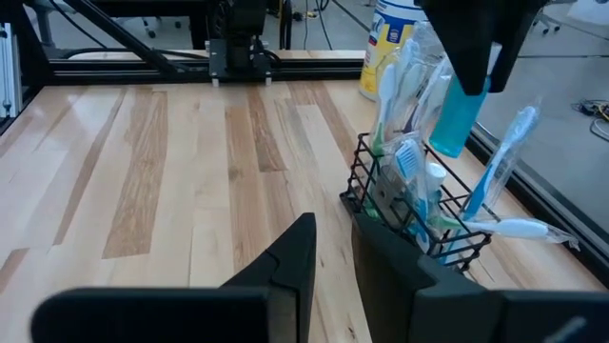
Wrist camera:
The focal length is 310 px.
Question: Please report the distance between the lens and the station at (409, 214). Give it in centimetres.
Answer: 27.9 cm

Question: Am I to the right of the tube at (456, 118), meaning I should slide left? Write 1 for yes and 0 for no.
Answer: 0

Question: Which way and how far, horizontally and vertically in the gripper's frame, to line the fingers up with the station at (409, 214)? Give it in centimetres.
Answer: 8.4 cm to the right, 7.8 cm down

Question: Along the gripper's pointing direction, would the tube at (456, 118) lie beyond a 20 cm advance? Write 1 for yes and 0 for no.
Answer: 0

